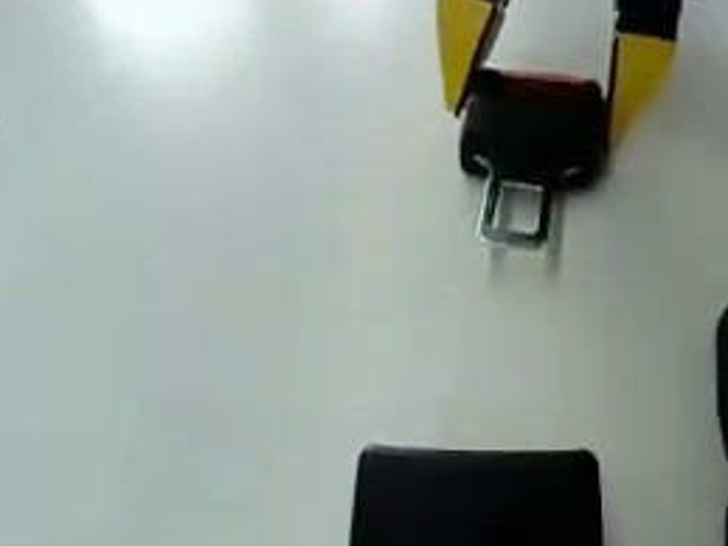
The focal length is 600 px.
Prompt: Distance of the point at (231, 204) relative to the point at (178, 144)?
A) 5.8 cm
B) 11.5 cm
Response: A) 5.8 cm

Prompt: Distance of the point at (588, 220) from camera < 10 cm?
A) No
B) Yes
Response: A) No

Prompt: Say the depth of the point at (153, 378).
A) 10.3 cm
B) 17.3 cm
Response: B) 17.3 cm

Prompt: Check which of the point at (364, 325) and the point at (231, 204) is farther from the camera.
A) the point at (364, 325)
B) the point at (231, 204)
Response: B) the point at (231, 204)

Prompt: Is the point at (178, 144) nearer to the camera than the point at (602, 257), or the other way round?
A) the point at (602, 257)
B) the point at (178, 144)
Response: A) the point at (602, 257)

